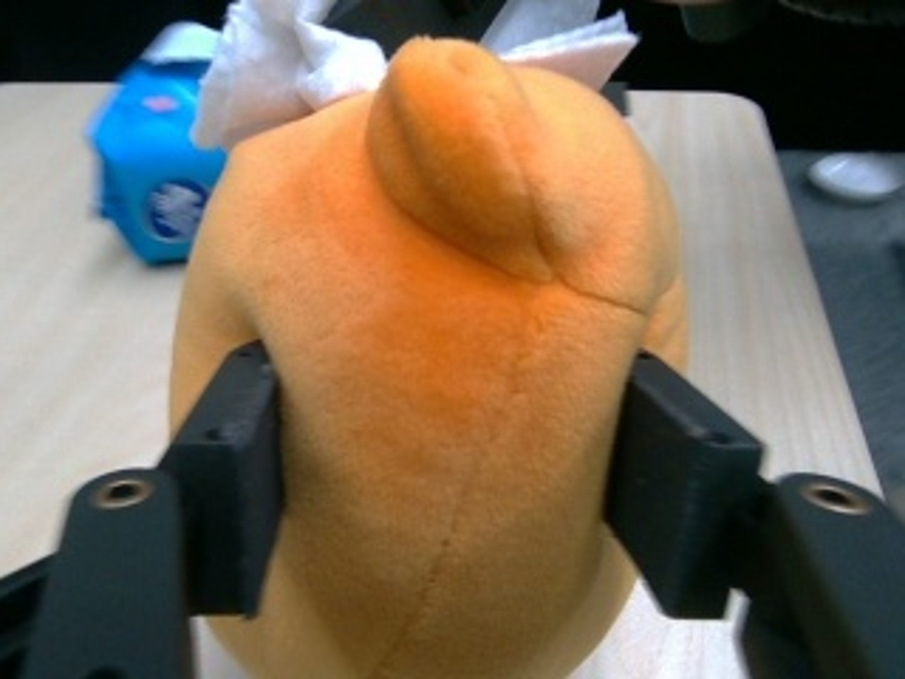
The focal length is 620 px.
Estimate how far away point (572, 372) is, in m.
0.07
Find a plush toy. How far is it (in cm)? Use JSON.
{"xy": [436, 247], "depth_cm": 7.7}
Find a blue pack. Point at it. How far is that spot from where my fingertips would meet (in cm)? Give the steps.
Where the fingertips would meet: at (433, 380), depth: about 11.4 cm
Blue pack: at (159, 176), depth: about 26.7 cm
Forward = object depth - fingertip depth = 26.7 - 11.4 = 15.3 cm
Right of the fingertips: about -10.6 cm
Down from the fingertips: about -7.9 cm
Straight-line distance = sqrt(forward^2 + right^2 + down^2) = sqrt(15.3^2 + (-10.6)^2 + (-7.9)^2) = 20.2 cm
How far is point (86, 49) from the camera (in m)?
1.14
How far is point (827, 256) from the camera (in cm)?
119.7
